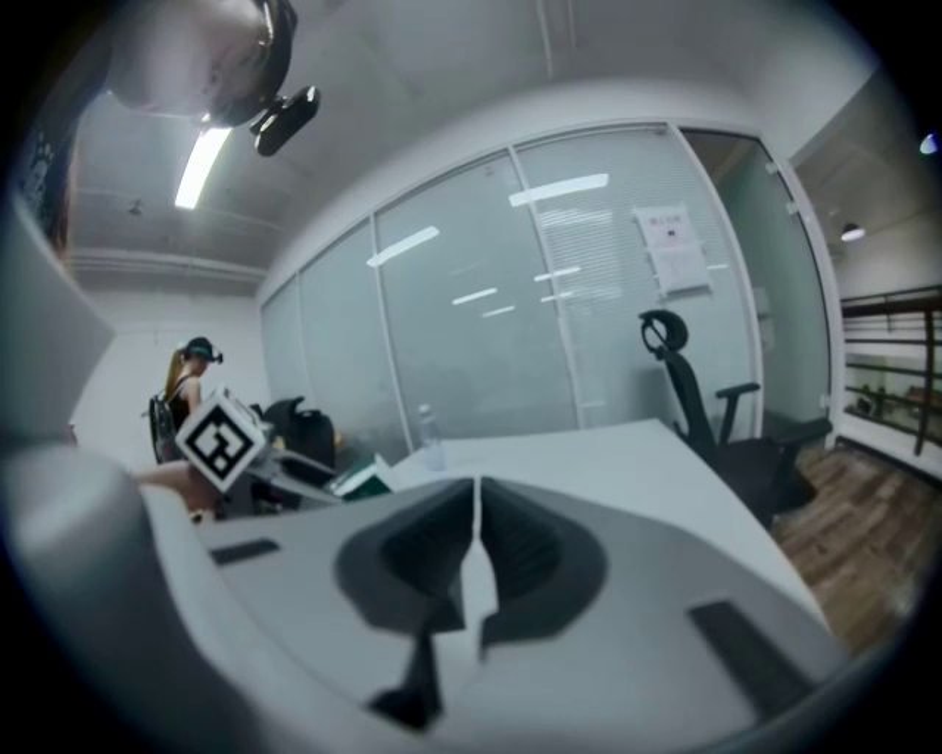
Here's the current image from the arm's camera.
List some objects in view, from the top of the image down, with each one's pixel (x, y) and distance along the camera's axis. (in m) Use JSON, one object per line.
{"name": "ceiling light", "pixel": [596, 180], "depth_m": 0.893}
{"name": "ceiling light", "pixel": [429, 233], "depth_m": 1.256}
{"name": "black office chair", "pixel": [309, 433], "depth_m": 0.745}
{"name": "clear plastic bottle", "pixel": [433, 451], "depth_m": 0.720}

